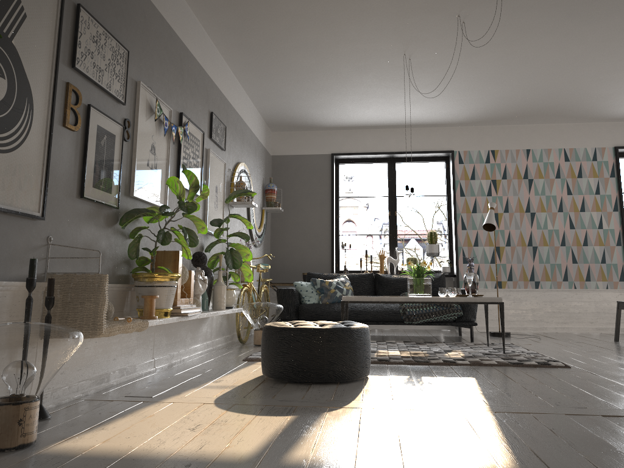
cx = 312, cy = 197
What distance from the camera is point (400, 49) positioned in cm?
553

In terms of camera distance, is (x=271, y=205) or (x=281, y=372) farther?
(x=271, y=205)

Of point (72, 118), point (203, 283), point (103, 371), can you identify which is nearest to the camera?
point (72, 118)

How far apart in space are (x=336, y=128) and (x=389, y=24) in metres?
3.31

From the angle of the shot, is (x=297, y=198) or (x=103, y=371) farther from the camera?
(x=297, y=198)

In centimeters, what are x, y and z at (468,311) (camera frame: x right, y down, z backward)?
(176, 129, -606)

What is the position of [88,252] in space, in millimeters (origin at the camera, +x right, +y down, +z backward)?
(-1242, 308, -2998)

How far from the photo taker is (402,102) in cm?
707

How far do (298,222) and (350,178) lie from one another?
3173cm

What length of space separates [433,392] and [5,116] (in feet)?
8.42

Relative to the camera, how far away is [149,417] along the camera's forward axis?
7.92 ft

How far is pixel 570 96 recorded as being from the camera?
269 inches

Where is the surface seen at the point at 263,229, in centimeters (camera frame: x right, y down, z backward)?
(-68, 45, -753)

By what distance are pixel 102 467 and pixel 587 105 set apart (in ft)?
23.8

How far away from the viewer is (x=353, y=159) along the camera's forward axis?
8423 millimetres

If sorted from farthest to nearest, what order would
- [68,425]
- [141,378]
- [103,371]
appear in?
1. [141,378]
2. [103,371]
3. [68,425]

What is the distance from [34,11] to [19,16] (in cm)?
12

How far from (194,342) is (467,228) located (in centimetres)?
461

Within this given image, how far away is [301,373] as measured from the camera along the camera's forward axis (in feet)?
10.7

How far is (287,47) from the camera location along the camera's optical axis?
5.50 m

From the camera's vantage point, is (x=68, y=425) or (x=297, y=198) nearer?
(x=68, y=425)

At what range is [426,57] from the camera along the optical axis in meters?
5.71

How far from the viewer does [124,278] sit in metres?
3.42
